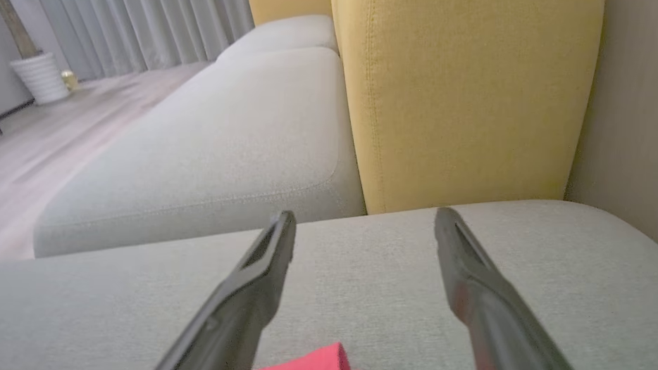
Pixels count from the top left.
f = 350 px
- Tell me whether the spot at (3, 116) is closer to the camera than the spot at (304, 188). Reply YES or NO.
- NO.
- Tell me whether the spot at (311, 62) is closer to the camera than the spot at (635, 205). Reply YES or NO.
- NO.
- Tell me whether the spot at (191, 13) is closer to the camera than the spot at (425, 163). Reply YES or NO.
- NO.
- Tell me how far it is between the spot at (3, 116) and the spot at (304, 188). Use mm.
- Roughly 3420 millimetres.
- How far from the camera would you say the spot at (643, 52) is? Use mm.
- Roughly 344 millimetres.
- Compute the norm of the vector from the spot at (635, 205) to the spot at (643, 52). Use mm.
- Roughly 178 millimetres.
